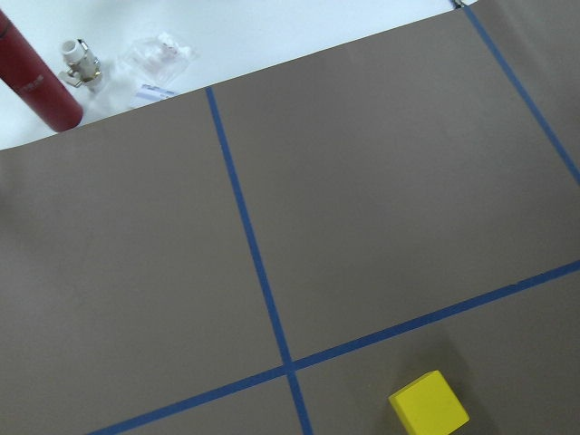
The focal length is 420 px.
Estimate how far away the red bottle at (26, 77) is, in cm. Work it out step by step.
Real size ≈ 5.9 cm
Opposite edges: (12, 89), (44, 63)
Size in the image = √((44 - 12)² + (89 - 63)²) = 41 px
Depth = focal length · real size / size in the image = 420 · 5.9 / 41 = 60.4 cm
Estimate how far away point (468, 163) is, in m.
0.533
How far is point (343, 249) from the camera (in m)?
0.504
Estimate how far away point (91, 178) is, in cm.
56.9
